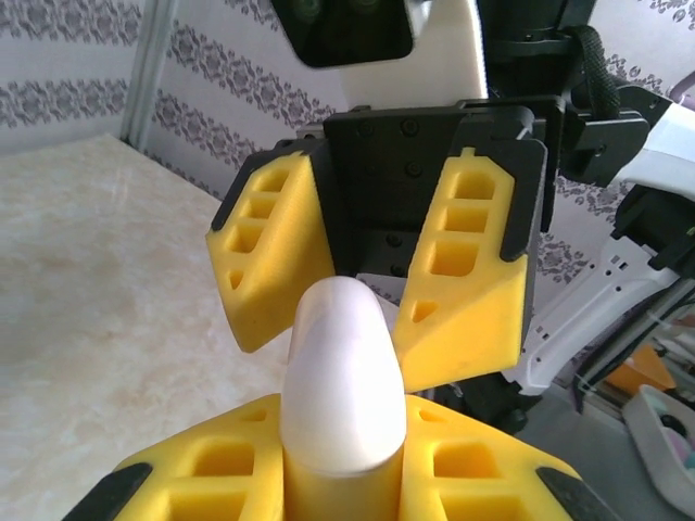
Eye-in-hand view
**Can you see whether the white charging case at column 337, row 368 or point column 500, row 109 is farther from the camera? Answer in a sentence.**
Seen from the camera, of the white charging case at column 337, row 368 and point column 500, row 109 the further one is point column 500, row 109.

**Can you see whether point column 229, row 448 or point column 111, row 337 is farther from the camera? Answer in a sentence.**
Seen from the camera, of point column 229, row 448 and point column 111, row 337 the further one is point column 111, row 337.

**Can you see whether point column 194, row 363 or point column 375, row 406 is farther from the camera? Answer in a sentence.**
Seen from the camera, of point column 194, row 363 and point column 375, row 406 the further one is point column 194, row 363.

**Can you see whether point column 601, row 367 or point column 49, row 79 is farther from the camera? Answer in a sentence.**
Seen from the camera, of point column 601, row 367 and point column 49, row 79 the further one is point column 601, row 367.

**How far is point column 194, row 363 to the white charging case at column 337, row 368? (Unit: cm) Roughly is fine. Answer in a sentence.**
Going straight from point column 194, row 363 to the white charging case at column 337, row 368 covers 47 cm.

